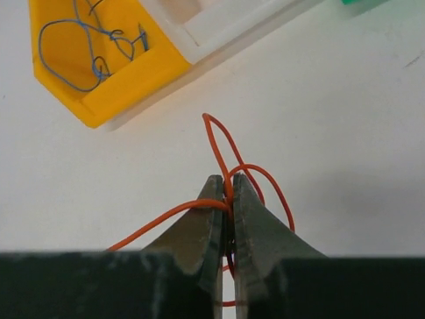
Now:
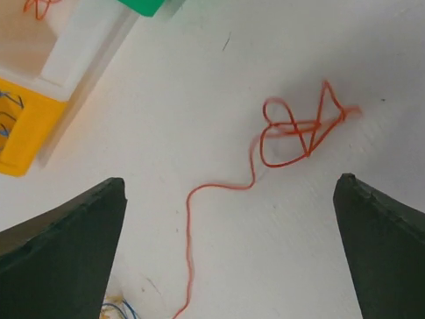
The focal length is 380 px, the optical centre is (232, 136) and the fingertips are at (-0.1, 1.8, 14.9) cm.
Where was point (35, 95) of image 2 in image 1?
[168, 43]
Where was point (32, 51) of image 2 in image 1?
[177, 3]
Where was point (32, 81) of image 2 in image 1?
[174, 27]
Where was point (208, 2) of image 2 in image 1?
[406, 14]
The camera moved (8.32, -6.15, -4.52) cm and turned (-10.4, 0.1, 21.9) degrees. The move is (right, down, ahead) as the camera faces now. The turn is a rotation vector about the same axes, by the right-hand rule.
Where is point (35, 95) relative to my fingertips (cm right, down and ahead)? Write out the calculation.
In image 1: (168, 43)
Lens distortion: small
Corrected for the turn = (168, 43) rotated by (10.4, -0.1, -21.9) degrees = (118, 1)
Disparity in y = 1 - 95 = -94 px
Pixels from centre = 1 - 136 = -135 px
Depth = (focal length * move down - pixels from centre * move ahead) / disparity = (380 * (-6.15) - (-135) * (-4.52)) / (-94) = (-2337 - 610.2) / (-94) = -2947.2 / (-94) = 31.4 cm
Right of the camera: about -16.5 cm
Down from the camera: about -3.5 cm
Offset = (right, down, depth) - fingertips = (-16.5, -3.5, 31.4) - (-0.1, 1.8, 14.9) = (-16.4, -5.3, 16.5) cm
Between the fingers? no
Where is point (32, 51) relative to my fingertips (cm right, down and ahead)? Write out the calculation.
In image 1: (177, 3)
Lens distortion: small
Corrected for the turn = (177, 3) rotated by (10.4, -0.1, -21.9) degrees = (109, -45)
Disparity in y = -45 - 51 = -96 px
Pixels from centre = -45 - 136 = -181 px
Depth = (focal length * move down - pixels from centre * move ahead) / disparity = (380 * (-6.15) - (-181) * (-4.52)) / (-96) = (-2337 - 818.12) / (-96) = -3155.12 / (-96) = 32.9 cm
Right of the camera: about -17.5 cm
Down from the camera: about -7.5 cm
Offset = (right, down, depth) - fingertips = (-17.5, -7.5, 32.9) - (-0.1, 1.8, 14.9) = (-17.4, -9.3, 18.0) cm
Between the fingers? no
